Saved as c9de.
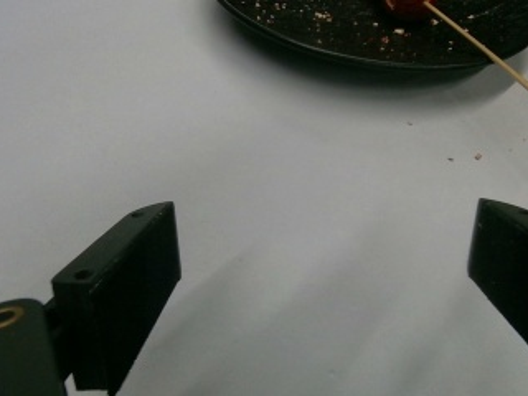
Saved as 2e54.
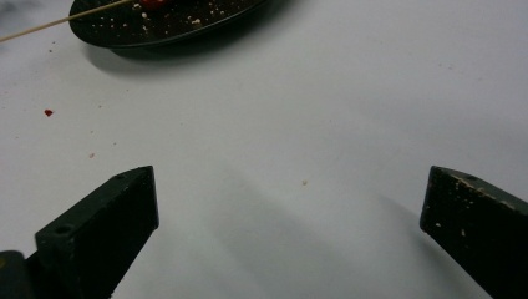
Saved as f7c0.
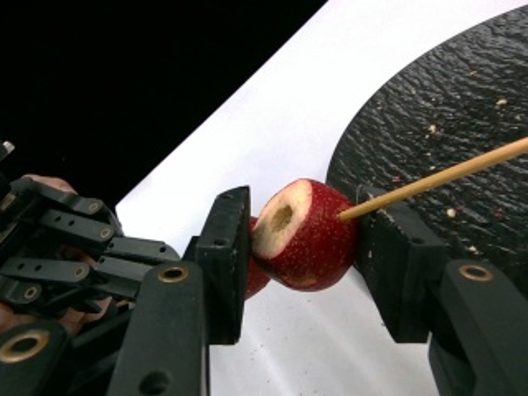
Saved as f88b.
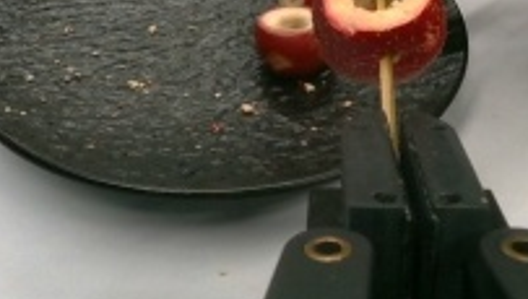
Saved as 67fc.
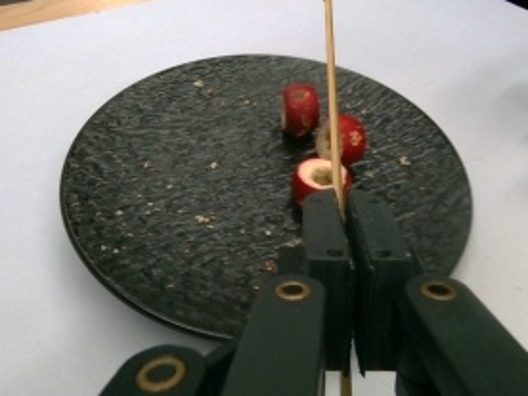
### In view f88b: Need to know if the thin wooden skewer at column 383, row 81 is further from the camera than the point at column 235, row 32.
no

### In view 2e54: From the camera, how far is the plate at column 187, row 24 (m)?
The depth of the plate at column 187, row 24 is 0.193 m.

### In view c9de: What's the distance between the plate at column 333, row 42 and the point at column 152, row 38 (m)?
The Euclidean distance from the plate at column 333, row 42 to the point at column 152, row 38 measures 0.103 m.

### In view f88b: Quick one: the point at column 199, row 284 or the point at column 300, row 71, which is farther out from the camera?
Ranking the point at column 300, row 71 and the point at column 199, row 284 by depth, the farther comes out as the point at column 300, row 71.

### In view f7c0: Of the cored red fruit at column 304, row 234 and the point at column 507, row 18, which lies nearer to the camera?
Between the cored red fruit at column 304, row 234 and the point at column 507, row 18, the one that comes first in depth is the cored red fruit at column 304, row 234.

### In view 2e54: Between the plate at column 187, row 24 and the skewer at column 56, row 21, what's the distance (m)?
The estimated distance from the skewer at column 56, row 21 to the plate at column 187, row 24 is 0.169 m.

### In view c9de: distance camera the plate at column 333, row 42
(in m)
The distance from the camera to the plate at column 333, row 42 is 0.183 m.

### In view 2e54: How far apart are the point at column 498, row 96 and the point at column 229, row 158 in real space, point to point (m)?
The point at column 498, row 96 and the point at column 229, row 158 are 0.133 m apart.

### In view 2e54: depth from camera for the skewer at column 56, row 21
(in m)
From where the picture was taken, the skewer at column 56, row 21 is about 0.264 m away.

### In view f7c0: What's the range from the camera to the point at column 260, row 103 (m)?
The camera is separated from the point at column 260, row 103 by 0.461 m.

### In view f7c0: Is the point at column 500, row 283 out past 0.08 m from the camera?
no

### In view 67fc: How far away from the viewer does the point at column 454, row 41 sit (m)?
The estimated depth of the point at column 454, row 41 from the camera is 0.380 m.

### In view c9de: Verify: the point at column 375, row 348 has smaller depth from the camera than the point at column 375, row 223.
yes

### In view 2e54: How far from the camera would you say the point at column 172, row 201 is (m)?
The point at column 172, row 201 sits 0.130 m from the camera.

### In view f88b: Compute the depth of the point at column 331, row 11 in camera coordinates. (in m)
The camera sees the point at column 331, row 11 at a depth of 0.104 m.

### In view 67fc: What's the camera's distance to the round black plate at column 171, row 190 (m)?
The camera's distance to the round black plate at column 171, row 190 comes out to 0.214 m.

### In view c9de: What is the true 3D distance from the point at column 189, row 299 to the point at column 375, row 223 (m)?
The point at column 189, row 299 and the point at column 375, row 223 are 0.074 m apart.

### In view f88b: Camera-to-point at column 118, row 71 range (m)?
From the lens, the point at column 118, row 71 is about 0.234 m away.

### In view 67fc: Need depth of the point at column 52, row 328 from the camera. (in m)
Relative to the camera, the point at column 52, row 328 sits at a depth of 0.177 m.

